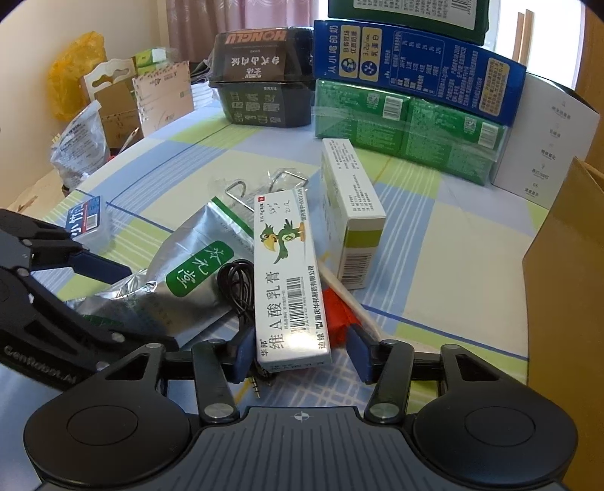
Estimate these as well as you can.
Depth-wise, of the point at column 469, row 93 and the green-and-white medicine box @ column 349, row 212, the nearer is the green-and-white medicine box @ column 349, row 212.
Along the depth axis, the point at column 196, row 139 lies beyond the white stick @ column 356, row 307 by 0.214 m.
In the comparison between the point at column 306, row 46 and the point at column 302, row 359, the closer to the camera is the point at column 302, row 359.
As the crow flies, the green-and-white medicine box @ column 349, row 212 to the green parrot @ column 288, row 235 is 0.041 m.
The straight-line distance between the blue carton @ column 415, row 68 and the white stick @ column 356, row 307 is 0.294 m.
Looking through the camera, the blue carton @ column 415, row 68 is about 0.266 m away.
